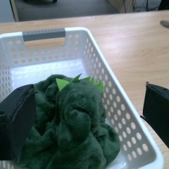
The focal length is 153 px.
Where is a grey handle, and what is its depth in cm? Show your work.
Position in the image: (44, 34)
Endpoints: (22, 36), (64, 33)
Size in pixels = sqrt((64 - 22)^2 + (36 - 33)^2) = 42 px
Physical size ≈ 7.8 cm
Depth = focal length * physical size / size in pixels = 153 * 7.8 / 42 = 28.4 cm
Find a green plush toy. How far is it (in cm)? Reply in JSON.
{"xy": [72, 123], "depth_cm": 15.1}
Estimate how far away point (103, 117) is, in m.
0.236
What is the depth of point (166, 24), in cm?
48.7
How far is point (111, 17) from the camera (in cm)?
48.3
